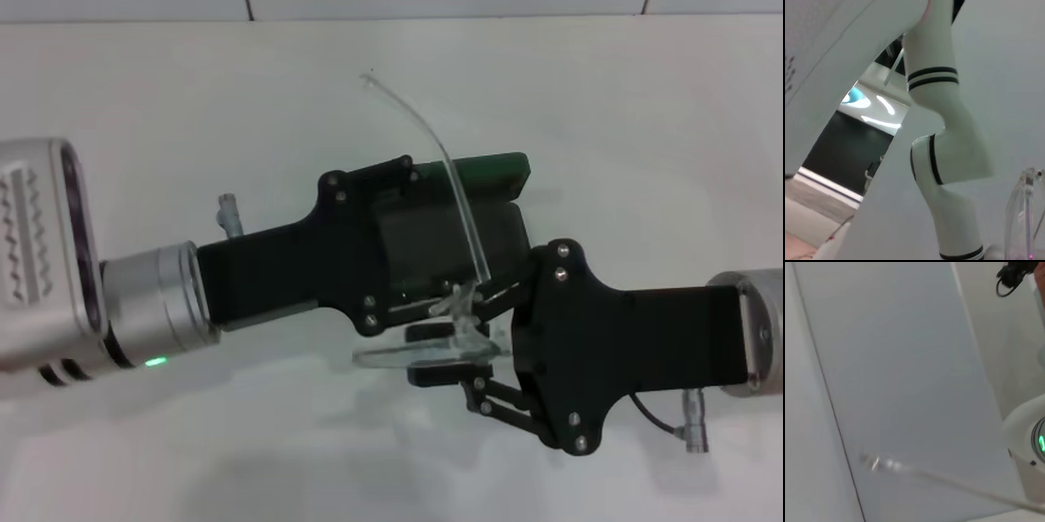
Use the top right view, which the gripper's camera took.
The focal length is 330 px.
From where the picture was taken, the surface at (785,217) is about 274.9cm away.
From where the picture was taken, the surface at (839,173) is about 381.9cm away.
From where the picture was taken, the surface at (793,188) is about 345.3cm away.
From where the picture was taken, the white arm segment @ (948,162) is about 38.5cm away.
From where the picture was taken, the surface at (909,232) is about 72.0cm away.
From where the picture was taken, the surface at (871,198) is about 74.8cm away.
